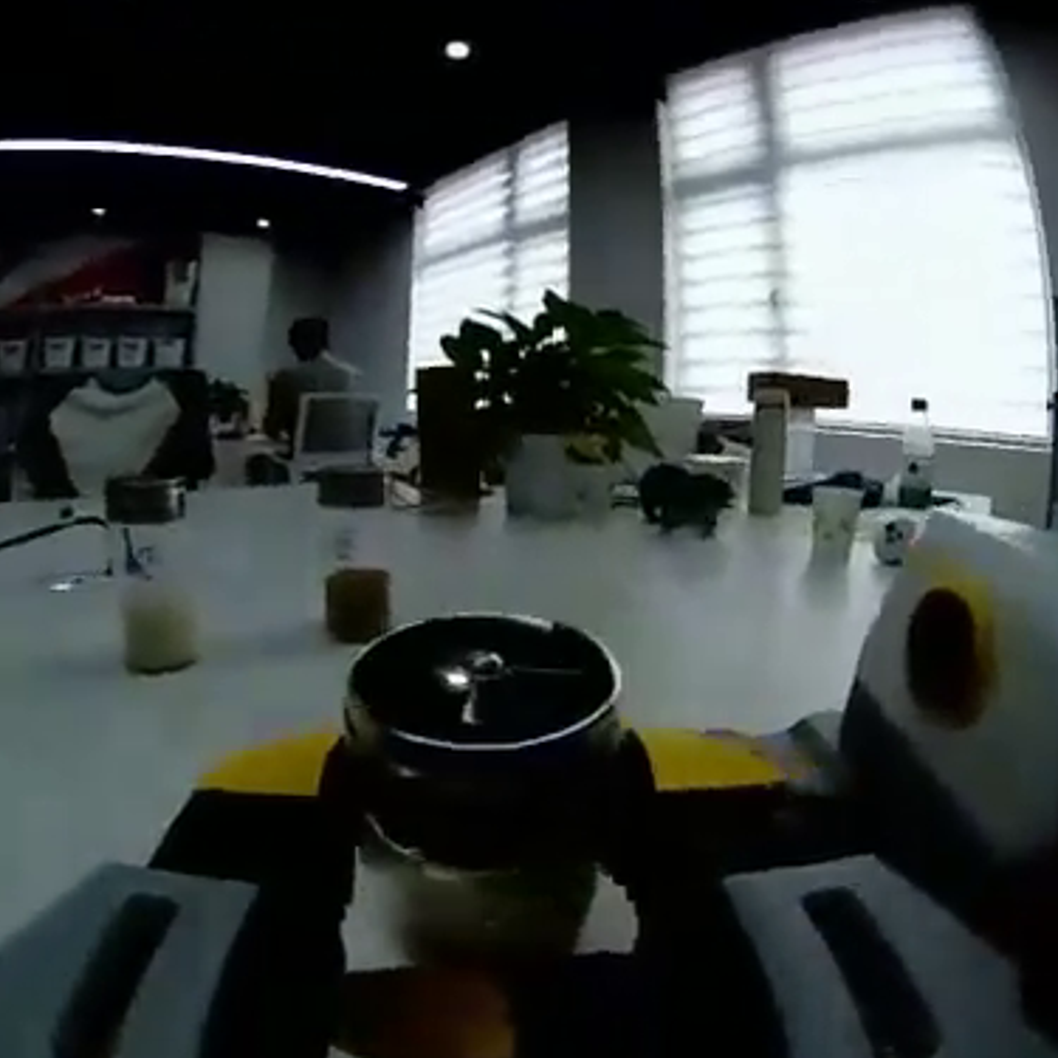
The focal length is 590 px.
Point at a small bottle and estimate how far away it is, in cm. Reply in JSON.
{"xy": [915, 438], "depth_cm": 82.4}
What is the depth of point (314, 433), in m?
2.586
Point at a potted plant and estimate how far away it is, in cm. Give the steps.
Location: (565, 382)
Endpoints: (538, 313), (608, 486)
Apparent size = √((608 - 538)² + (486 - 313)²) = 187 px
Real size ≈ 30.4 cm
Distance = focal length × real size / apparent size = 590 × 30.4 / 187 = 95.9 cm
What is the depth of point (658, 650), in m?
0.402
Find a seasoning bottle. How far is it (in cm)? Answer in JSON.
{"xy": [145, 509], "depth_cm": 30.8}
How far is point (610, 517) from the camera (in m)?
0.957
